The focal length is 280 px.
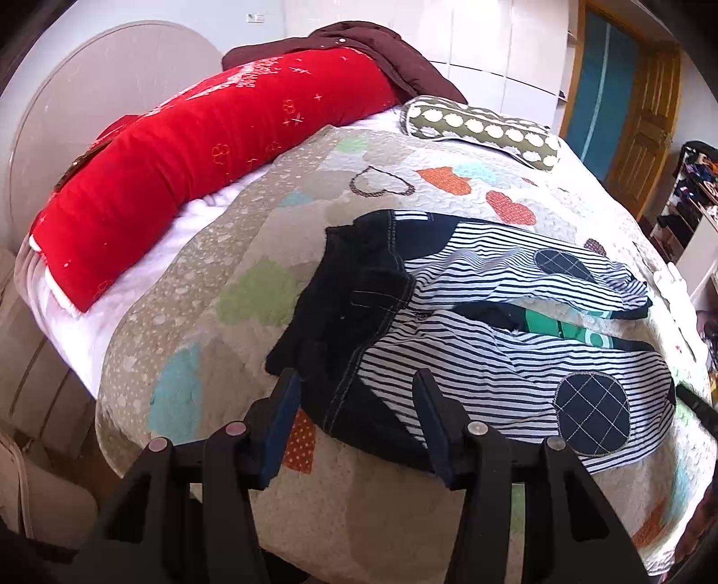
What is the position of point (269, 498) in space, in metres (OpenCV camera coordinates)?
(-0.059, 0.131, 0.144)

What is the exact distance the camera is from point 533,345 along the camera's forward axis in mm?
208

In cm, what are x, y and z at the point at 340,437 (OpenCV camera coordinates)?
(-1.1, 8.8, 16.6)

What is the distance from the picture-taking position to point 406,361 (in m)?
0.191

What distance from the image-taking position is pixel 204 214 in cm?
35.0

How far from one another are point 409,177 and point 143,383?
18.04 inches

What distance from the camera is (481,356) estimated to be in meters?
0.198

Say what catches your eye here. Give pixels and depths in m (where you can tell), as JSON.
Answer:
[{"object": "dotted olive bolster", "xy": [485, 130], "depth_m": 0.496}, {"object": "quilted bed cover", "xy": [269, 216], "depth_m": 0.334}, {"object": "maroon garment", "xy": [382, 50]}, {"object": "long red pillow", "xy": [189, 166], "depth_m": 0.310}, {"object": "wooden door", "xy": [642, 130]}]

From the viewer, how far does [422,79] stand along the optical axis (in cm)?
61.8

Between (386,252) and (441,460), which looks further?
(386,252)

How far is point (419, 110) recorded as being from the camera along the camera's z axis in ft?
1.714

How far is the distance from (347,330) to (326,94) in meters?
0.542

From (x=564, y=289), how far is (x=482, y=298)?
12.3cm

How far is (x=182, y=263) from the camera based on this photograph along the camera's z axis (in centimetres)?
27.8

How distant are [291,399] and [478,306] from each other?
0.194m

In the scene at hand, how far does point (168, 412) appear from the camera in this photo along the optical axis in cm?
17.0

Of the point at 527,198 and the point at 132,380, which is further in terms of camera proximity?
the point at 527,198

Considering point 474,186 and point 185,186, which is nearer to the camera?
point 185,186
